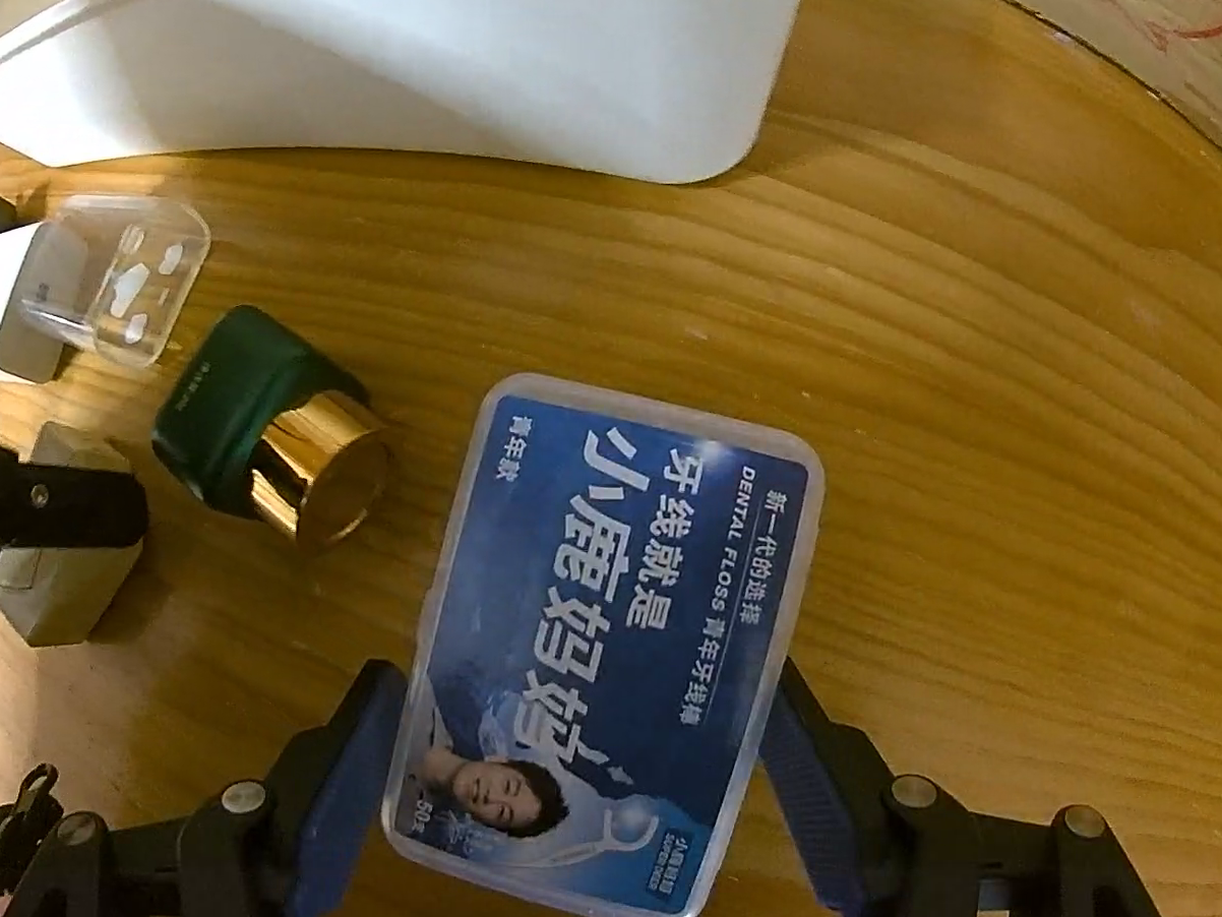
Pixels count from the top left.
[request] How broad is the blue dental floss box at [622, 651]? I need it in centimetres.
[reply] Around 5.7 cm
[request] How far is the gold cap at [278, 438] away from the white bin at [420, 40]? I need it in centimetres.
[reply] Around 8.3 cm
